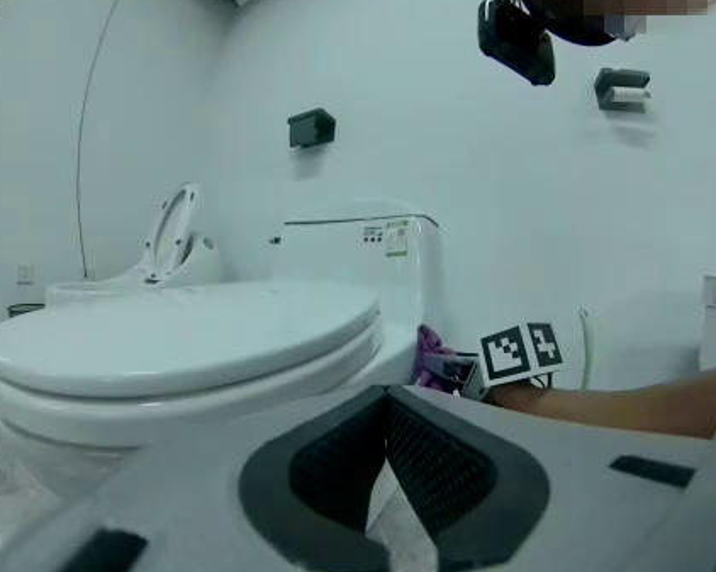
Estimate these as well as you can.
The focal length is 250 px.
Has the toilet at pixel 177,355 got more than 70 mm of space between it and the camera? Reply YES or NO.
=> YES
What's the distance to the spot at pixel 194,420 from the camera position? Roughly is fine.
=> 141 mm
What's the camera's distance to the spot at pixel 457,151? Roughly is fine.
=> 718 mm
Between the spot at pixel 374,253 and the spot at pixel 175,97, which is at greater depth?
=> The spot at pixel 175,97
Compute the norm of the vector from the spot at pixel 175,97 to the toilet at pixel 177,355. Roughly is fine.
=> 2003 mm
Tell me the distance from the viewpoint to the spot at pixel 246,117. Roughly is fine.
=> 1200 mm
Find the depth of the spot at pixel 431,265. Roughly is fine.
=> 486 mm
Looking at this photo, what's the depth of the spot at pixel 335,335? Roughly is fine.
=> 226 mm
